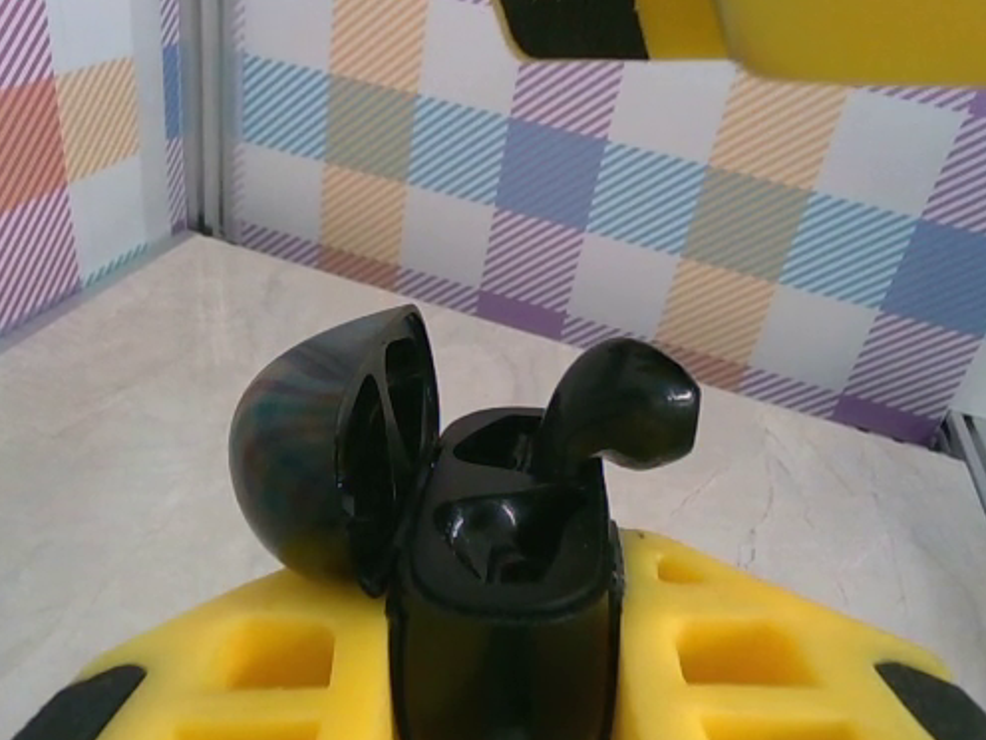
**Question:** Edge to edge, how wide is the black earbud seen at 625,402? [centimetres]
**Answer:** 1.8cm

